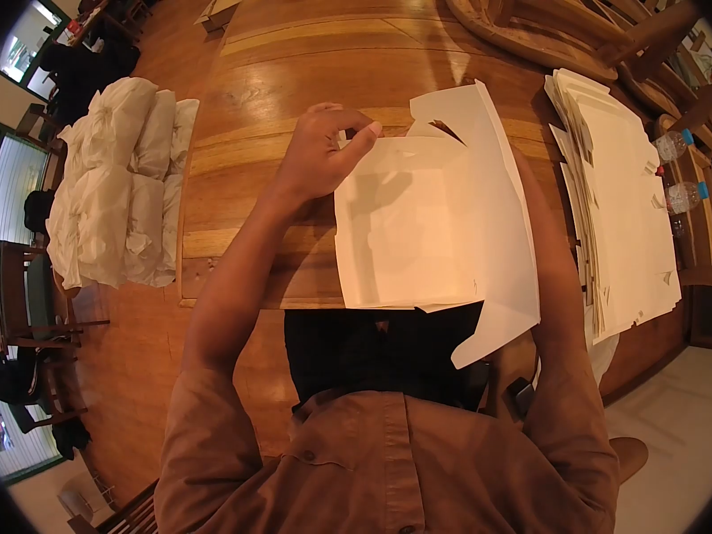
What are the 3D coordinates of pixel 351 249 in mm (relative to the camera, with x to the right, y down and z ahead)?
(-6, -21, 332)

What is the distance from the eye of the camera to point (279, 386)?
1118mm

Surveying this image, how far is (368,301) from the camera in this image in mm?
328

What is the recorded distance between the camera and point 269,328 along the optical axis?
113.7cm

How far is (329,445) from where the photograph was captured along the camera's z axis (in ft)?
0.853

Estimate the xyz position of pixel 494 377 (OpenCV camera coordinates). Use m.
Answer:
(0.351, 0.283, 0.595)

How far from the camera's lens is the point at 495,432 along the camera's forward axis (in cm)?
23.2

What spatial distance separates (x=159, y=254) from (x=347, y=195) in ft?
1.367

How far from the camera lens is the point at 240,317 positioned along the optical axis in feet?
0.973

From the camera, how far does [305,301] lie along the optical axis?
0.335 metres

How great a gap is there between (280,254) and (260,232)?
0.069m

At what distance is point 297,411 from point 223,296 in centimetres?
33.4

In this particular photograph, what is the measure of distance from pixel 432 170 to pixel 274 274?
0.240m

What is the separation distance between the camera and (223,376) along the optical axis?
27.2 centimetres

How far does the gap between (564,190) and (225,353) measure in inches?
20.20

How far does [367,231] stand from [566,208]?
0.994 ft

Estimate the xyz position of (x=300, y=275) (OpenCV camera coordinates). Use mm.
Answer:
(-68, 11, 335)

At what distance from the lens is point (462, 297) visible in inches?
12.48
